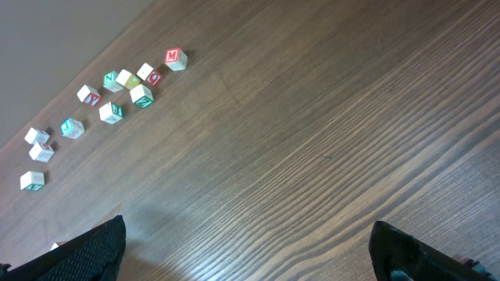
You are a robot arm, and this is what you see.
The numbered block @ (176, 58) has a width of 4.1 centimetres.
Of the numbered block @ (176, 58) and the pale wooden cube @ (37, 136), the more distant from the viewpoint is the pale wooden cube.
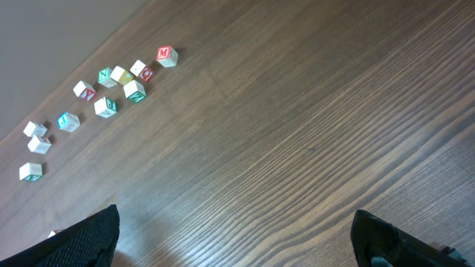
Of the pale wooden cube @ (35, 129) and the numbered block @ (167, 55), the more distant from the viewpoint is the pale wooden cube.
